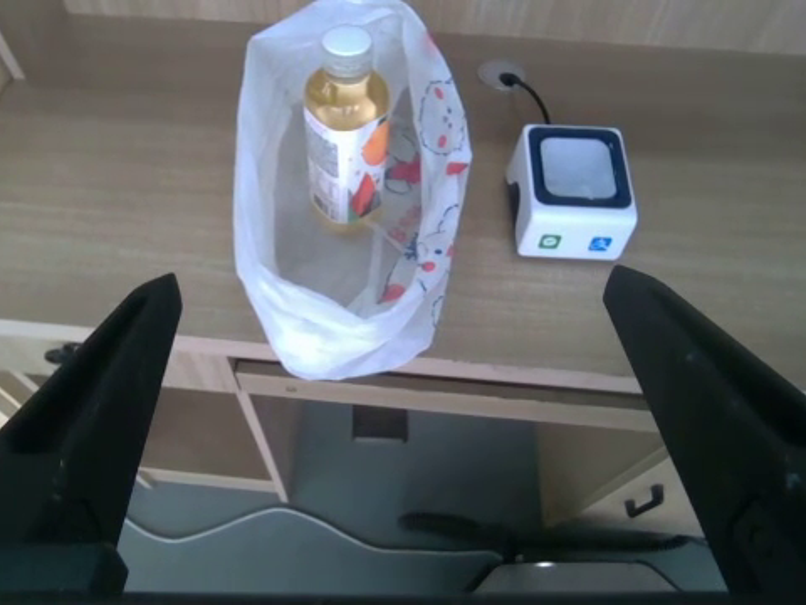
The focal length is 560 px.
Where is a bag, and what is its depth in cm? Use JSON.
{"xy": [345, 313], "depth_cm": 36.5}
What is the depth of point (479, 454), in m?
1.093
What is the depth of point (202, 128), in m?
0.588
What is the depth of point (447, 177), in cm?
44.8
